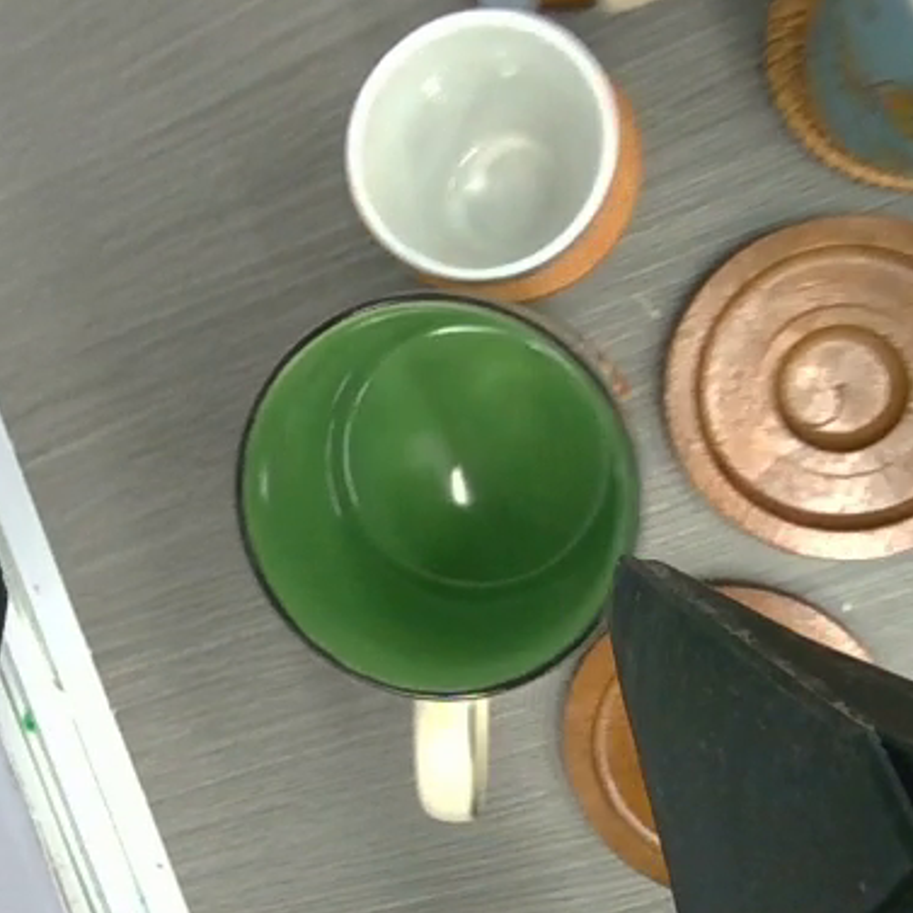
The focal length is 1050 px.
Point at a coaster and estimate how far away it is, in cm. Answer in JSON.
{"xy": [853, 340], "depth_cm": 33.0}
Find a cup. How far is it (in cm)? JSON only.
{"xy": [439, 480], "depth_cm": 36.2}
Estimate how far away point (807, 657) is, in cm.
10.1
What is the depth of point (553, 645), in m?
0.26
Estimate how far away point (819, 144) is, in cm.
32.9
